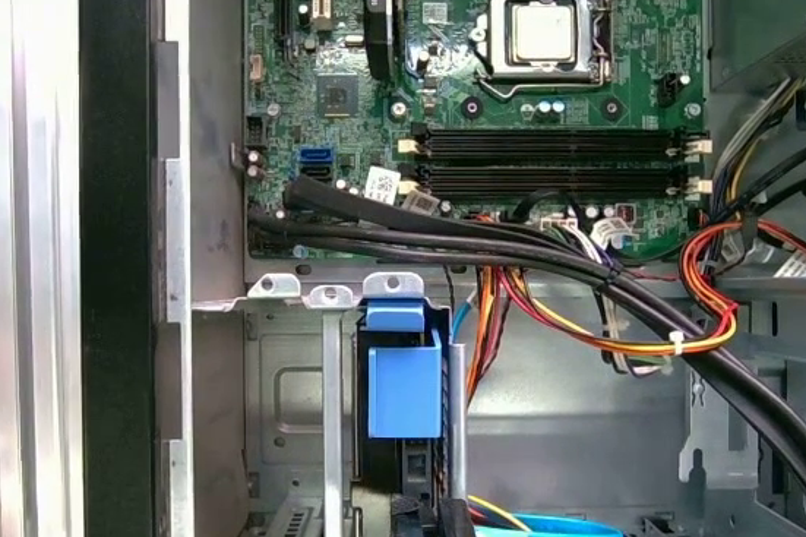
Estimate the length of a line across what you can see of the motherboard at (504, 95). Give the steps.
True span ≈ 24.6 cm
Endpoints: (245, 95), (702, 95)
Span in the image = 702 - 245 = 457 px
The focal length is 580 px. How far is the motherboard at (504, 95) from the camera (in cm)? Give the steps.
Distance = focal length · true span / span in the image = 580 · 24.6 / 457 = 31.2 cm
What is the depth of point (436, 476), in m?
0.176
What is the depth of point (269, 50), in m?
0.307
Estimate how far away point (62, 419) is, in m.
0.323
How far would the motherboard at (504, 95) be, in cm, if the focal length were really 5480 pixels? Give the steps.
Distance = focal length · true span / span in the image = 5480 · 24.6 / 457 = 295.0 cm
